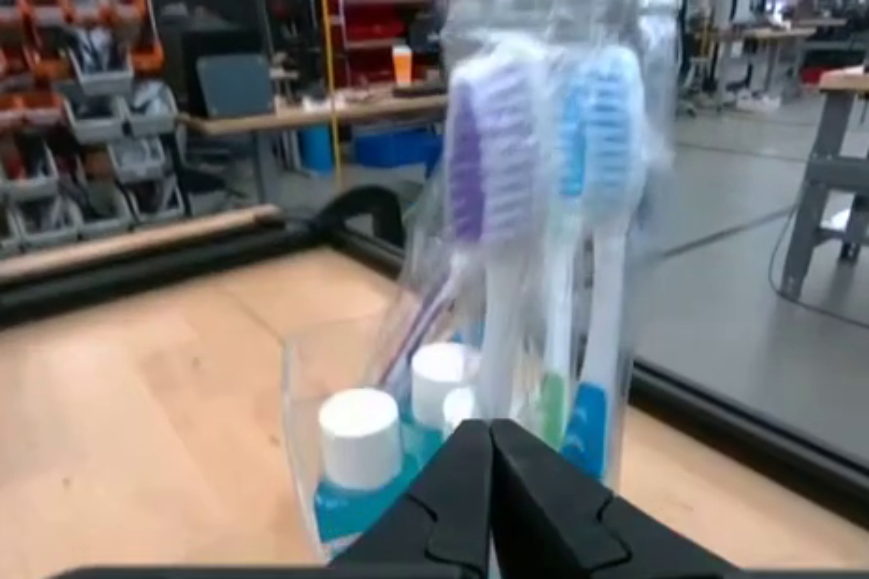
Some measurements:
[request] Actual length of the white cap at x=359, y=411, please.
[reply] 3.1 centimetres
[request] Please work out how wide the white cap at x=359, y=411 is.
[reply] 2.1 centimetres
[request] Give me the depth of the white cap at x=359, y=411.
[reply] 17.5 centimetres
